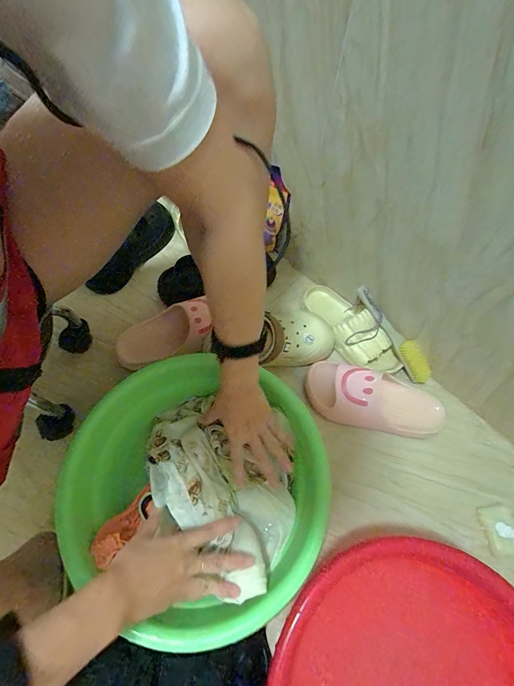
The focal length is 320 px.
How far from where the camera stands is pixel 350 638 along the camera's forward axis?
0.423m

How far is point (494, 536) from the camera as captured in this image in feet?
1.765

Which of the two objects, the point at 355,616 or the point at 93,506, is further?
the point at 93,506

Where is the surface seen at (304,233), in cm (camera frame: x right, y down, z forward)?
(10.3, -23.9, 69.9)

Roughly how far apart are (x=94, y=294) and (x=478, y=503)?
85.0 centimetres

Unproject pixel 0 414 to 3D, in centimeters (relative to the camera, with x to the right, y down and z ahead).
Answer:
(-25.5, 7.2, 32.0)

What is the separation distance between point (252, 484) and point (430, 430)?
1.105ft

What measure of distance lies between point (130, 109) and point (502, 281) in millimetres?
491

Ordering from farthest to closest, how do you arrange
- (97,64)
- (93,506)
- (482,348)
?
(482,348) → (93,506) → (97,64)

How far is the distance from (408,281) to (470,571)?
0.448 m

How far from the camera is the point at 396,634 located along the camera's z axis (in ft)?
1.381

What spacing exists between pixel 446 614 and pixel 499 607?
6.3cm

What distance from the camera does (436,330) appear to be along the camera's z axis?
584 millimetres

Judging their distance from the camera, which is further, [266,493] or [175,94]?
[266,493]

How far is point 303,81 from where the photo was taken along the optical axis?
477mm

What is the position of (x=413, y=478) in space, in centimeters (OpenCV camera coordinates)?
(28.6, 24.8, 58.6)

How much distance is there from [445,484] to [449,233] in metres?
0.435

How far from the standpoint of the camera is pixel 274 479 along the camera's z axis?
0.502 m

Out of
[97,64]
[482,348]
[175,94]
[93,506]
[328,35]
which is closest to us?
[97,64]

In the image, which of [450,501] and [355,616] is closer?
[355,616]

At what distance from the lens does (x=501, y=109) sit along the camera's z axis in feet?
1.098

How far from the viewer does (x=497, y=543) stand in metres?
0.534

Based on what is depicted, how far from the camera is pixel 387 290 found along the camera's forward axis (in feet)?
2.122
